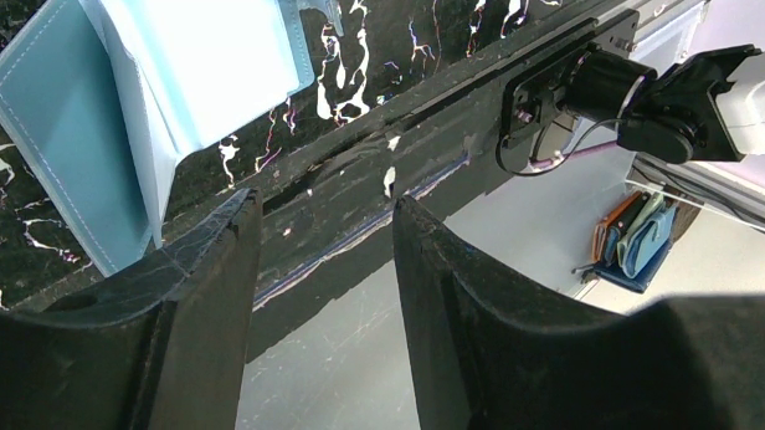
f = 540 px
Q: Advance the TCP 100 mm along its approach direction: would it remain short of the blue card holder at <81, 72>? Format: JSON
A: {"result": false}
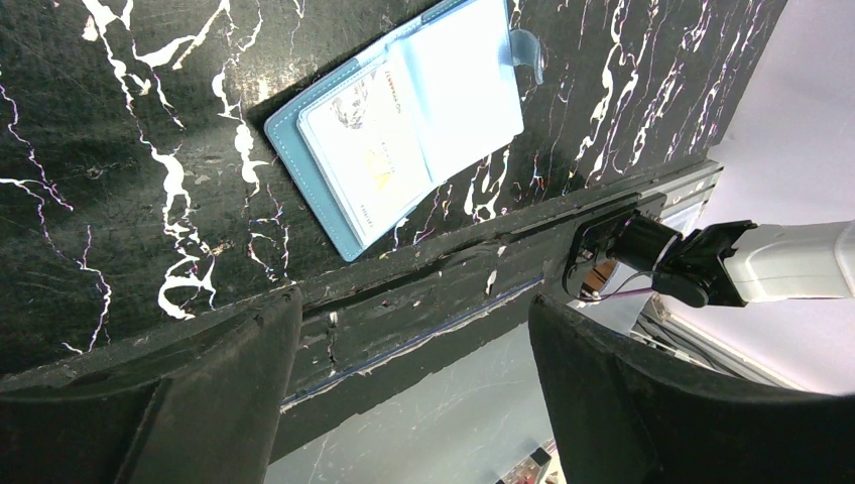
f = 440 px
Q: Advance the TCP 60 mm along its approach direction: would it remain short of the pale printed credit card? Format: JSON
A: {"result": true}
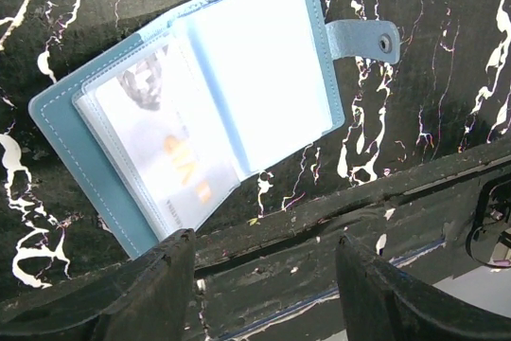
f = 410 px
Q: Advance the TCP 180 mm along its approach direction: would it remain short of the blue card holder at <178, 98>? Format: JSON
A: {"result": false}
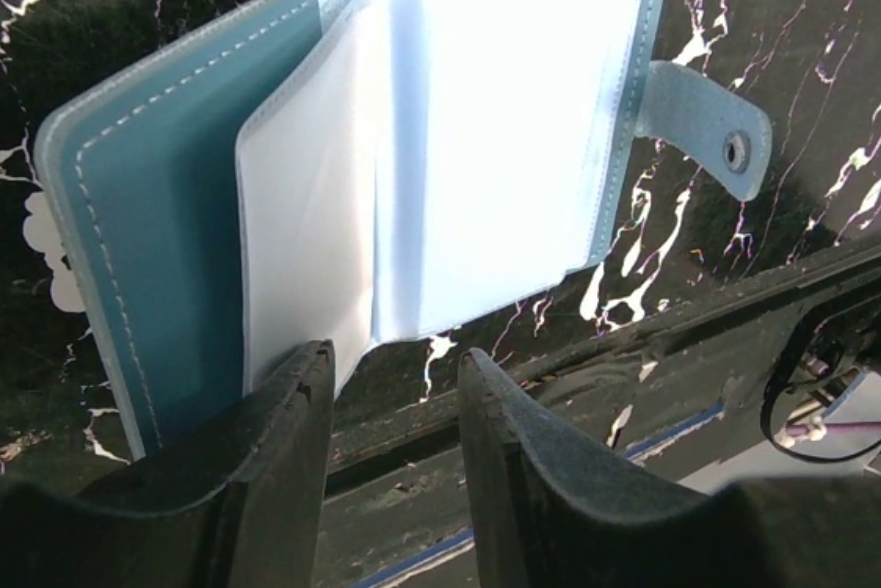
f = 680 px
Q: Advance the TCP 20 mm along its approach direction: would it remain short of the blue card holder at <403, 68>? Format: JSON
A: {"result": true}
